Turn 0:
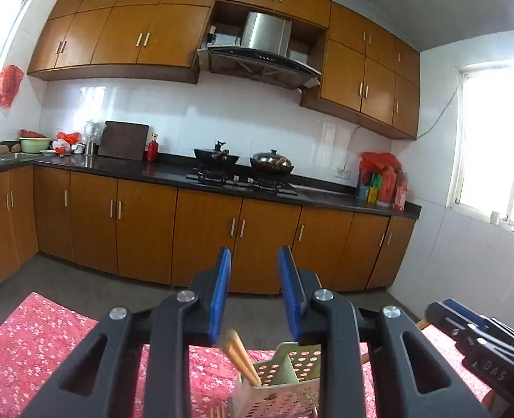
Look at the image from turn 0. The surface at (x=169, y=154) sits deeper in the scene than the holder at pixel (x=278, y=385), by 1.53 m.
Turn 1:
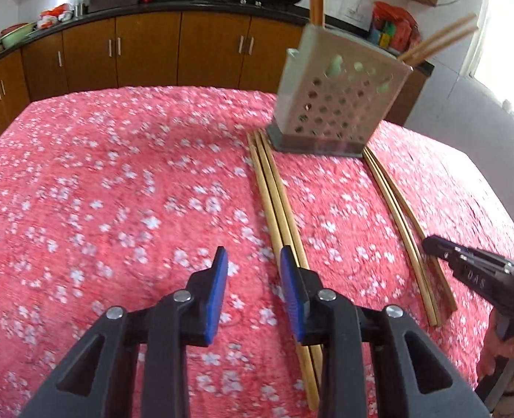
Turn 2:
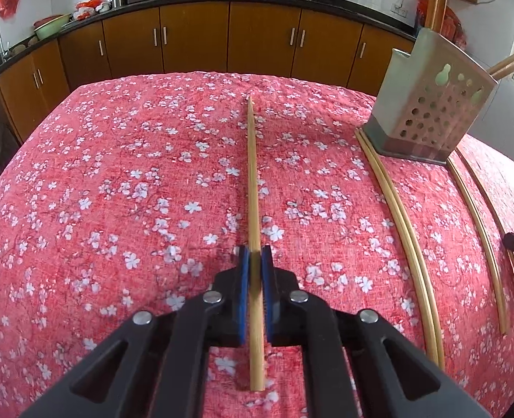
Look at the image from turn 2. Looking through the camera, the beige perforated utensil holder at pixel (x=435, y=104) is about 0.16 m away.
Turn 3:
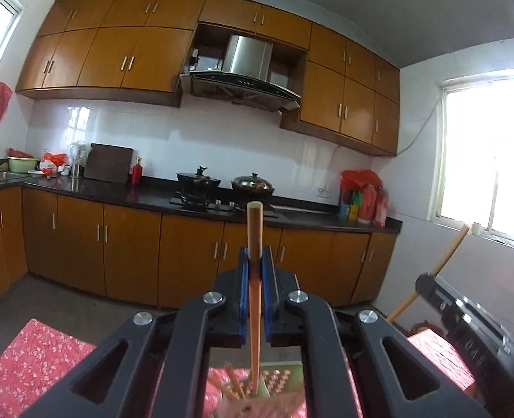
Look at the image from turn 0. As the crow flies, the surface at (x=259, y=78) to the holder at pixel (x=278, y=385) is 1.89 m.
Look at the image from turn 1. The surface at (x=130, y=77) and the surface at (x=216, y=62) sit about 0.54 m from each other.
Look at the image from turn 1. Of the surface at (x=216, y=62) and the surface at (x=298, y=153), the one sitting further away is the surface at (x=216, y=62).
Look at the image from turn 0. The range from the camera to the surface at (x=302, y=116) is 1.85 m.
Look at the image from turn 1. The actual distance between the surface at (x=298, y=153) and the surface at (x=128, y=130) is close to 0.21 m.
